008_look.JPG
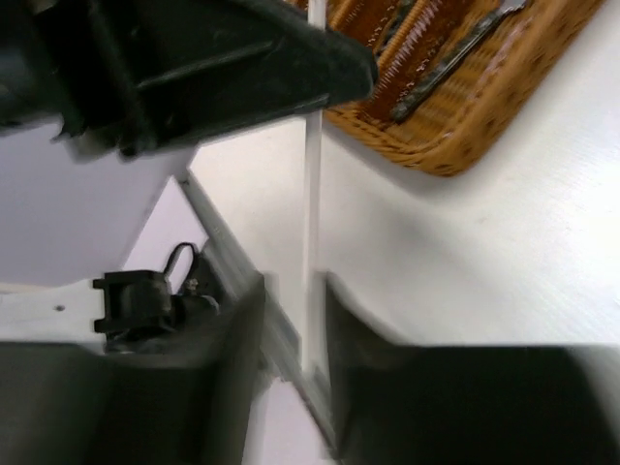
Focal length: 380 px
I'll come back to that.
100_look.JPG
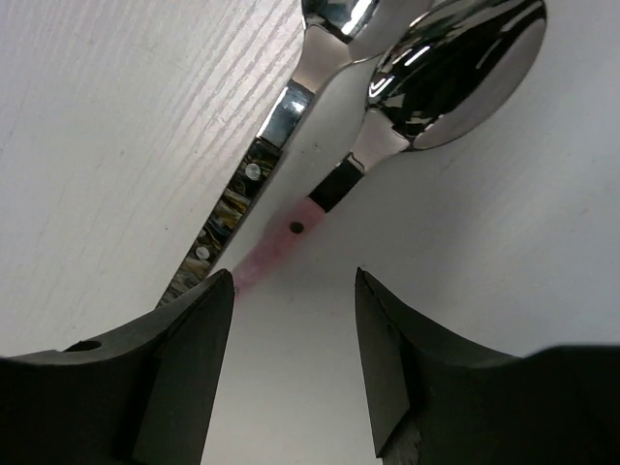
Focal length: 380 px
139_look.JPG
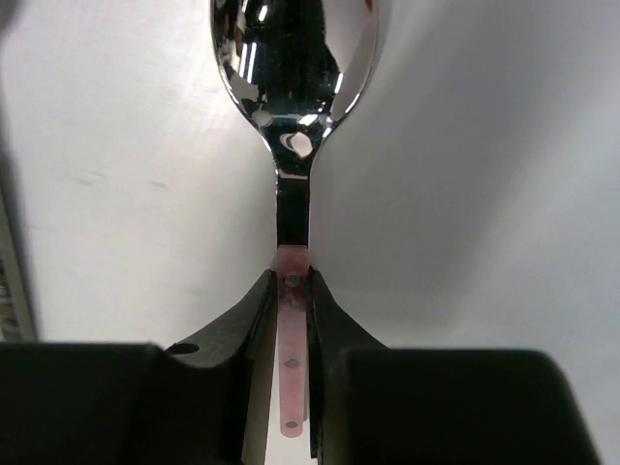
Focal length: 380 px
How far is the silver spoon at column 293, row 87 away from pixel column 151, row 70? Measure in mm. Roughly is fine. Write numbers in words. Forty-six millimetres
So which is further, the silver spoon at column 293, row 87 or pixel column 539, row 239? Pixel column 539, row 239
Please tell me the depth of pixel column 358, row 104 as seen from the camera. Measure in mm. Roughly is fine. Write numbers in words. One hundred thirteen millimetres
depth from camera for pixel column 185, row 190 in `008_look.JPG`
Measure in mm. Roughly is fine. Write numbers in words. Six hundred thirty-five millimetres
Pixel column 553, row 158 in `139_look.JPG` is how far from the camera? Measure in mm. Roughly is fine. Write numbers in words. One hundred sixteen millimetres
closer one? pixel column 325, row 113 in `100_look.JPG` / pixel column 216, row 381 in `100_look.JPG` Pixel column 216, row 381 in `100_look.JPG`
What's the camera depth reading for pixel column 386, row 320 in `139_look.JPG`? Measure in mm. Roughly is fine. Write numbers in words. One hundred fifty-six millimetres
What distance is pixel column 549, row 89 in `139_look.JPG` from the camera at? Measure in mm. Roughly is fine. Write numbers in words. One hundred six millimetres
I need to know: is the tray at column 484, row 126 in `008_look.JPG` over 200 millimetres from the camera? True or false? True
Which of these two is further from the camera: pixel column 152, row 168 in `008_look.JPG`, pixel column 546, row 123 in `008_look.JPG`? Pixel column 152, row 168 in `008_look.JPG`
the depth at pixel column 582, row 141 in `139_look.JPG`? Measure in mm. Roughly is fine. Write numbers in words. One hundred twelve millimetres
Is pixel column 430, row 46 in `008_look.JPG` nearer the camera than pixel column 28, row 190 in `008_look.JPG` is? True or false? True
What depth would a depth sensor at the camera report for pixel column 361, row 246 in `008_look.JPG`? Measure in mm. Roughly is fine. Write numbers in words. Three hundred seventy-one millimetres
